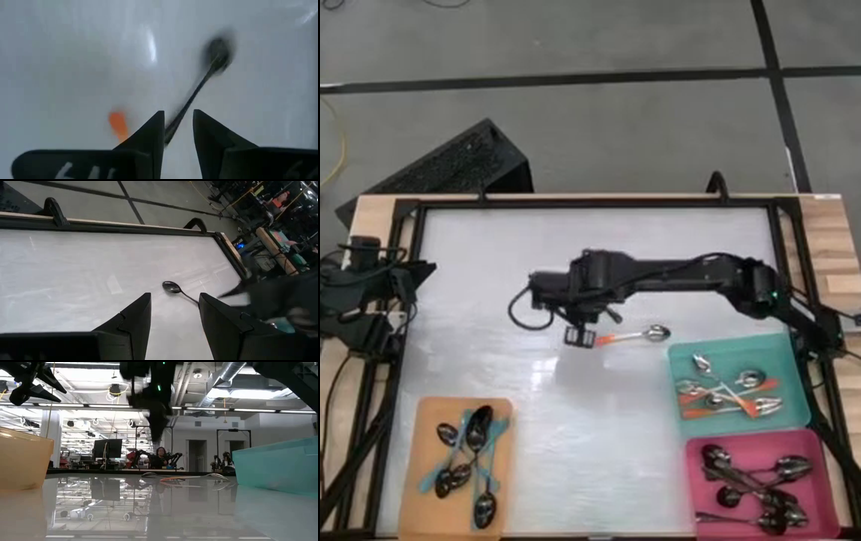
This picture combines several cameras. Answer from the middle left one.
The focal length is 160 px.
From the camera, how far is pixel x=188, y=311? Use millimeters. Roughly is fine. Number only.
451
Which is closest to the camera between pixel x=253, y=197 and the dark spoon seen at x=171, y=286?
dark spoon seen at x=171, y=286
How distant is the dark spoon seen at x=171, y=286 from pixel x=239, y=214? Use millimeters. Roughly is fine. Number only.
4610
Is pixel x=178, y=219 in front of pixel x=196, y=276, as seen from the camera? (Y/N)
N
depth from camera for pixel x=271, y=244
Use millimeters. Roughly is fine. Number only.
1776
